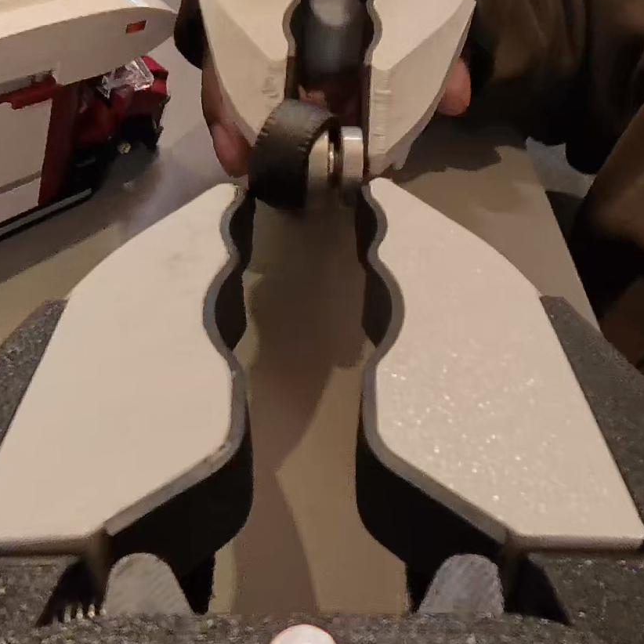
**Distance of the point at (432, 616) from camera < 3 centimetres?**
no

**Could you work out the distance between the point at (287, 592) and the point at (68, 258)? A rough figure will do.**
about 13 centimetres

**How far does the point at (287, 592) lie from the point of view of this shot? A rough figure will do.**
about 18 centimetres

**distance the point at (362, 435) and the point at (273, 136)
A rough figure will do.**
about 7 centimetres

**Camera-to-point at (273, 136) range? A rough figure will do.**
about 12 centimetres

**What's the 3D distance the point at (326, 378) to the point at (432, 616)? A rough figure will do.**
about 17 centimetres

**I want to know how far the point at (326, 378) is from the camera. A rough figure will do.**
about 23 centimetres

